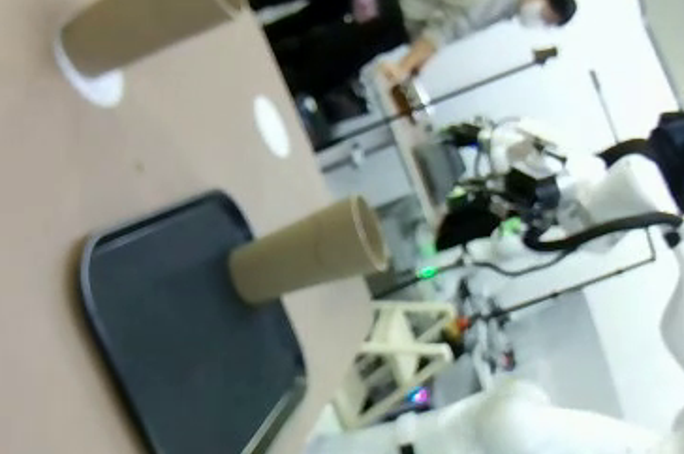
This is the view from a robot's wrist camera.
To shove the black tray at (x=205, y=364) toward the middle of the image, which side of it do you press on, left or right? -> left
Which side edge, left or right, could the black tray at (x=205, y=364) reach with the shorter sideways trip? -> left
